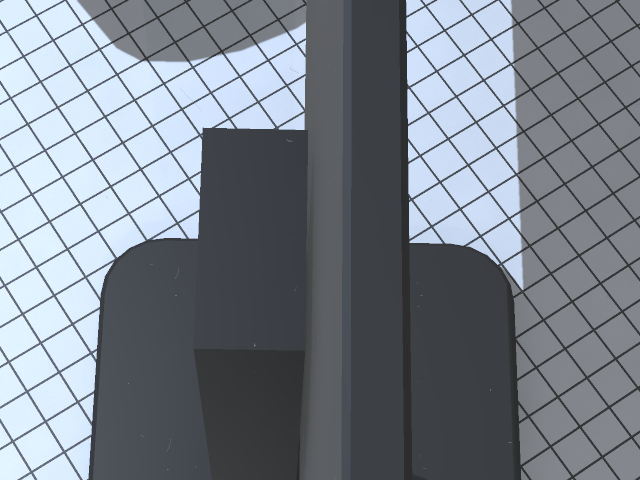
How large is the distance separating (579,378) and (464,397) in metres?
0.051

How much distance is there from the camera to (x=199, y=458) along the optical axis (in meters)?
0.619

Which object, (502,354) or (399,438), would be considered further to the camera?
(502,354)

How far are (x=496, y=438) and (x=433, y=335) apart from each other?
49 mm

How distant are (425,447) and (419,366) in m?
0.034

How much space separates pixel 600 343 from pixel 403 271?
1.575 feet

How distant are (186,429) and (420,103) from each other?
7.08 inches

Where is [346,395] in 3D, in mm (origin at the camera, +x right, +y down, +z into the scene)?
(3, 18, 180)

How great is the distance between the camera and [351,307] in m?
0.184

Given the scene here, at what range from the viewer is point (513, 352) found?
0.640 metres

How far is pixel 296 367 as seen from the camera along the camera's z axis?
1.196 ft

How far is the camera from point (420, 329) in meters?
0.641

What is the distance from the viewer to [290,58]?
27.49 inches

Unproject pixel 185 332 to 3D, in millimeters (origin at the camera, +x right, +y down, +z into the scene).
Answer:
(-54, 37, 638)

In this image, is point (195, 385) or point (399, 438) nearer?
point (399, 438)

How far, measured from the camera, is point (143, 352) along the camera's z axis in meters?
0.634

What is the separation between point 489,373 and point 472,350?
1.2cm

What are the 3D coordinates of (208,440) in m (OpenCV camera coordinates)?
(-0.030, 0.054, 0.426)

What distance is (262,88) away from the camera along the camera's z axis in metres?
0.692

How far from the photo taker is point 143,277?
64.6 centimetres

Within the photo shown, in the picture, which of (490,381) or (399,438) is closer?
(399,438)
